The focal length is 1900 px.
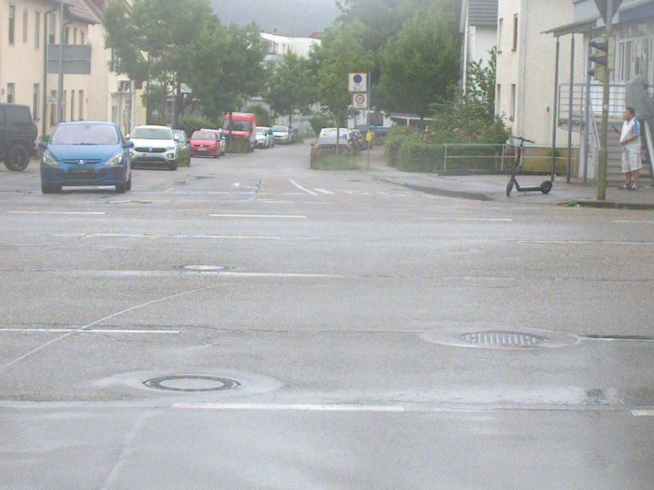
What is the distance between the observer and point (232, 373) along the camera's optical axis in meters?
14.0

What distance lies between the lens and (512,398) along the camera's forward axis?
1318 centimetres

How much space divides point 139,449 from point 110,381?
2.69 m

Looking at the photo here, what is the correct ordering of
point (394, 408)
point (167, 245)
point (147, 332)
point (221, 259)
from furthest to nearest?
point (167, 245)
point (221, 259)
point (147, 332)
point (394, 408)

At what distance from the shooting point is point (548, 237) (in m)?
25.2

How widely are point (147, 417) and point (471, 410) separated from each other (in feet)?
7.04

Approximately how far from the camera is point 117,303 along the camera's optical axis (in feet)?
58.5

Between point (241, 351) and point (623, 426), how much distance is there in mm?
3970

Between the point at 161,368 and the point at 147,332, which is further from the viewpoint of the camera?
the point at 147,332

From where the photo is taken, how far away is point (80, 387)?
13323 millimetres

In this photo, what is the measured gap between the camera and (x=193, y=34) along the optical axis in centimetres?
7683

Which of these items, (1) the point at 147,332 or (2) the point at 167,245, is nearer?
(1) the point at 147,332

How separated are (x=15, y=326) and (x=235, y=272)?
4.92 metres

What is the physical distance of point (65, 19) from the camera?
255 ft

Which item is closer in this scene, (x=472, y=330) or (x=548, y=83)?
(x=472, y=330)

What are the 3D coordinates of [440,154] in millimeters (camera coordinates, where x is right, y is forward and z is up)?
(4523, 75625, 3567)

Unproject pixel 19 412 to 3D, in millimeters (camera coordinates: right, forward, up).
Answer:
(-2007, 12350, -1082)

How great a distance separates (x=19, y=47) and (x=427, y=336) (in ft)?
169

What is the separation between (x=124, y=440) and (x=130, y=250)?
1150cm

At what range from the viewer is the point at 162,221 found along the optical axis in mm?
26736

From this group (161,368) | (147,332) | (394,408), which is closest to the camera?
(394,408)

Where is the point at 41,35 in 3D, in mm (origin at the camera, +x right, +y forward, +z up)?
(-10793, 71668, 7880)

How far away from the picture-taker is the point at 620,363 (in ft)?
48.5
